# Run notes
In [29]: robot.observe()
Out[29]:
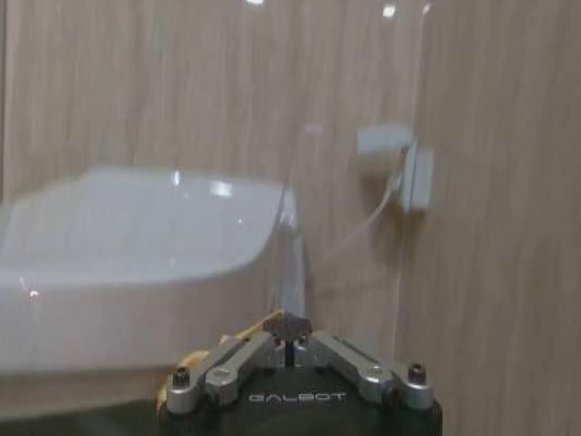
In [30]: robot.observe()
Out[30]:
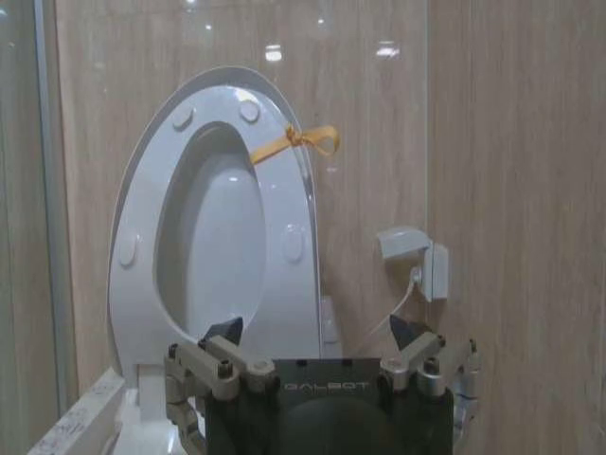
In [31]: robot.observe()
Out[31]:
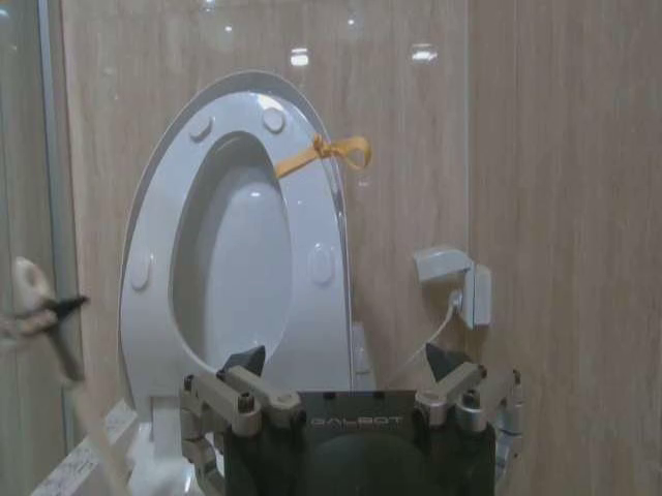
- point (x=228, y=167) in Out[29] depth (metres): 0.84
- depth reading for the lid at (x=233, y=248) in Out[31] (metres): 0.61
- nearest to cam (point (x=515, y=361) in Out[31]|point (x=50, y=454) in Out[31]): point (x=515, y=361) in Out[31]
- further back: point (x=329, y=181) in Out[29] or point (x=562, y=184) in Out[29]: point (x=329, y=181) in Out[29]
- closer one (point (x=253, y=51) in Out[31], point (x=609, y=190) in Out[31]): point (x=609, y=190) in Out[31]
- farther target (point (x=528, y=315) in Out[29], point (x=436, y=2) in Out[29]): point (x=436, y=2) in Out[29]
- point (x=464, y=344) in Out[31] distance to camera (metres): 0.83
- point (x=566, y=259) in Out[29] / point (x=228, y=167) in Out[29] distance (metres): 0.67
